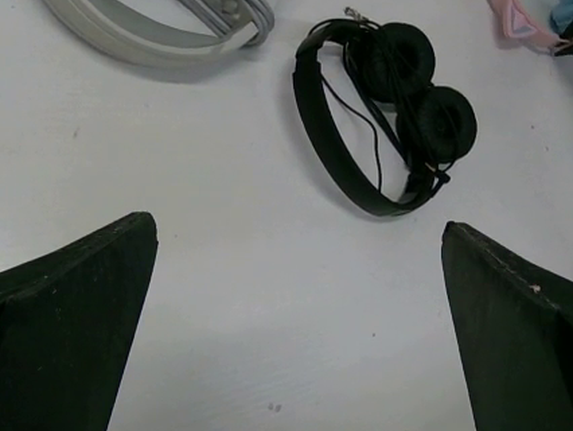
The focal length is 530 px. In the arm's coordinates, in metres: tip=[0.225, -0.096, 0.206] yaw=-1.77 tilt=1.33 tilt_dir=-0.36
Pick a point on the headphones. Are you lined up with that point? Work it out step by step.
Headphones: at (388, 57)
Where the gripper would land if lowered straight down: (121, 308)
Error right in the picture ≈ 0.171 m
Error up in the picture ≈ 0.210 m
Picture right, in the arm's axes = (cos(yaw), sin(yaw)) = (cos(-1.77), sin(-1.77)) = (-0.198, -0.980)
Picture up, in the arm's axes = (-sin(yaw), cos(yaw)) = (0.980, -0.198)
Move = error right * picture right + error up * picture up = 0.171 * (-0.198, -0.980) + 0.210 * (0.980, -0.198) = (0.172, -0.209) m
Goal = tip + move = (0.225, -0.096) + (0.172, -0.209) = (0.397, -0.305) m
Distance to move = sqrt(0.172^2 + (-0.209)^2) = 0.271 m
Lined up (within 0.02 m)? 0.271 >= 0.02, so no
